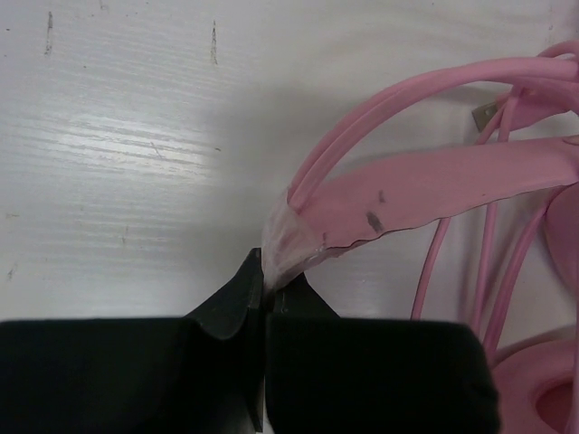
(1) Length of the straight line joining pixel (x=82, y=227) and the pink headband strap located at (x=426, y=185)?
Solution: ~5.5 inches
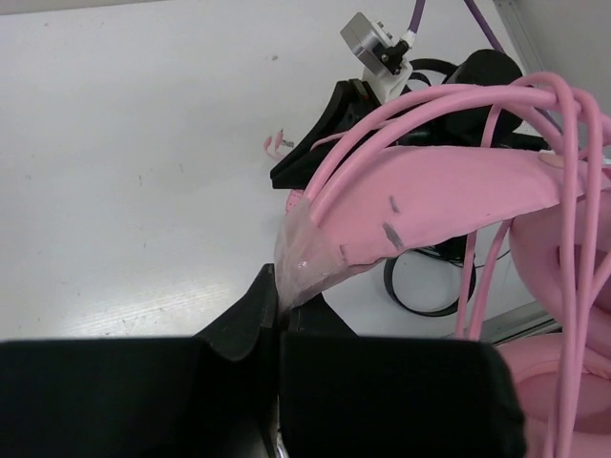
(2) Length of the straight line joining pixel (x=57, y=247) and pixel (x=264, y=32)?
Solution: ~19.7 inches
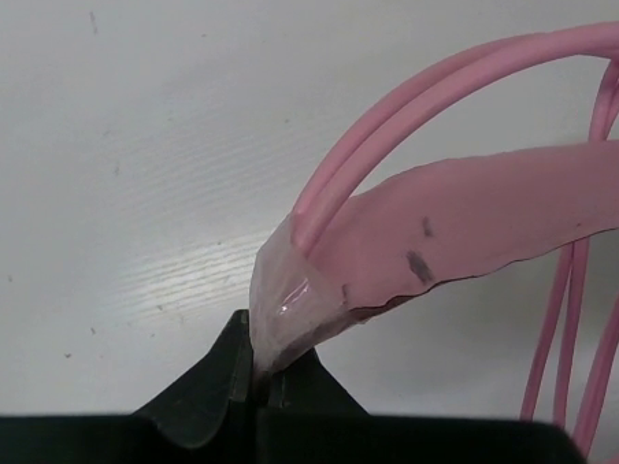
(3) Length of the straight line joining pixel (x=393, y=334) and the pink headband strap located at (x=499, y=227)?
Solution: ~9.3 inches
